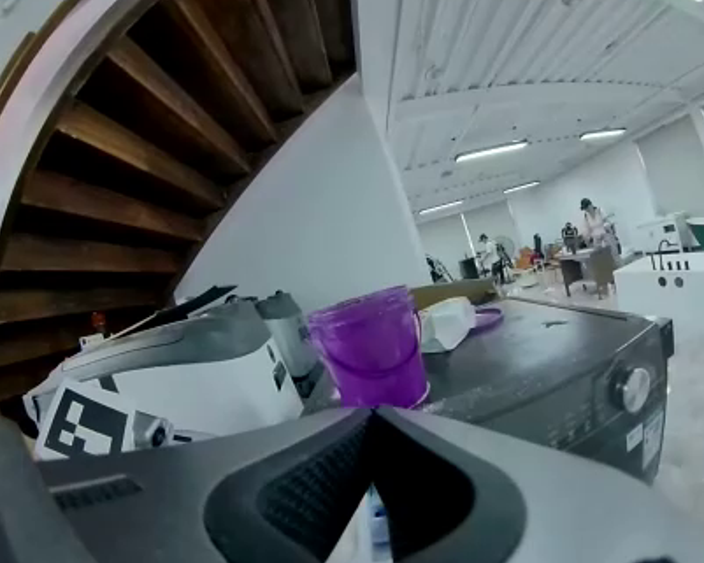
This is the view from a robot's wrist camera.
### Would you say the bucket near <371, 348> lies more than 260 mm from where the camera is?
Yes.

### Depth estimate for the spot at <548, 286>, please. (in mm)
The spot at <548, 286> sits about 3829 mm away.

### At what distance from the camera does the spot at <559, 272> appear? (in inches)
Somewhere near 145.3 in.

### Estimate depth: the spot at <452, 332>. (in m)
Around 0.529 m.

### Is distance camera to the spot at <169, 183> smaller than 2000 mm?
Yes.

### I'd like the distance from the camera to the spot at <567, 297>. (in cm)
It's about 337.0 cm away.

